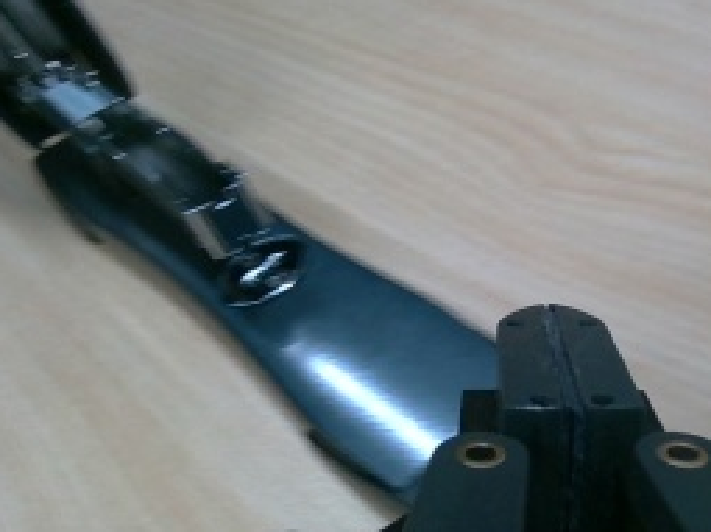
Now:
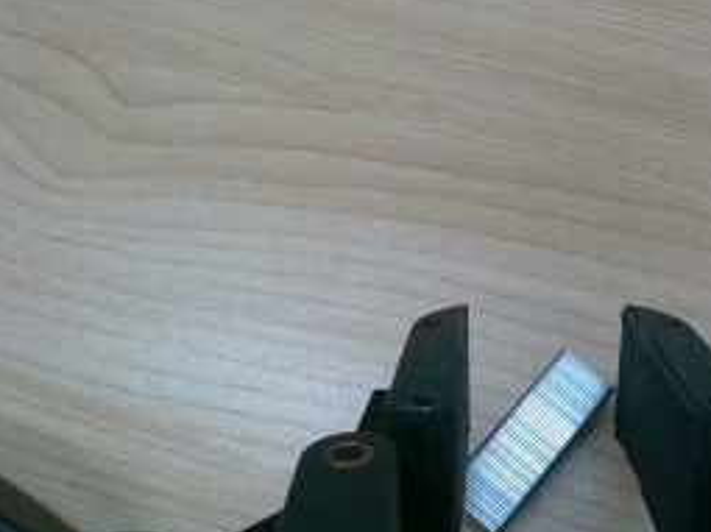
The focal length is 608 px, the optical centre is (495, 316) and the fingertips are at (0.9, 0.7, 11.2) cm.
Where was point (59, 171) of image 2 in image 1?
[544, 183]
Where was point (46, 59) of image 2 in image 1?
[537, 114]
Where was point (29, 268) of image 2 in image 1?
[524, 240]
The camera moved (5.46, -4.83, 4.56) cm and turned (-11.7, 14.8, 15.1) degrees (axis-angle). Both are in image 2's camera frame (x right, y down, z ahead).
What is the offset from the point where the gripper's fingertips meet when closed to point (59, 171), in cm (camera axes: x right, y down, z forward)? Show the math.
In image 1: (544, 183)
Lens distortion: small
With the camera's turn undone = (544, 183) rotated by (11.7, -14.8, -15.1) degrees = (327, 54)
Disparity in x = 327 - 59 = 268 px
Pixels from centre = 327 - 495 = -168 px
Depth = (focal length * move right - pixels from centre * move ahead) / disparity = (608 * 5.46 - (-168) * 4.56) / 268 = (3319.68 - (-766.08)) / 268 = 4085.76 / 268 = 15.2 cm
Right of the camera = (x - centre x) * depth / focal length = (59 - 495) * 15.2 / 608 = -10.9 cm
Down from the camera = (y - centre y) * depth / focal length = (171 - 316) * 15.2 / 608 = -3.6 cm
Offset = (right, down, depth) - fingertips = (-10.9, -3.6, 15.2) - (0.9, 0.7, 11.2) = (-11.8, -4.3, 4.0) cm
Between the fingers? no
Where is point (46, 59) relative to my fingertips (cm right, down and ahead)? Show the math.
In image 1: (537, 114)
Lens distortion: small
With the camera's turn undone = (537, 114) rotated by (11.7, -14.8, -15.1) degrees = (296, -26)
Disparity in x = 296 - 46 = 250 px
Pixels from centre = 296 - 495 = -199 px
Depth = (focal length * move right - pixels from centre * move ahead) / disparity = (608 * 5.46 - (-199) * 4.56) / 250 = (3319.68 - (-907.44)) / 250 = 4227.12 / 250 = 16.9 cm
Right of the camera = (x - centre x) * depth / focal length = (46 - 495) * 16.9 / 608 = -12.5 cm
Down from the camera = (y - centre y) * depth / focal length = (59 - 316) * 16.9 / 608 = -7.1 cm
Offset = (right, down, depth) - fingertips = (-12.5, -7.1, 16.9) - (0.9, 0.7, 11.2) = (-13.4, -7.8, 5.7) cm
Between the fingers? no
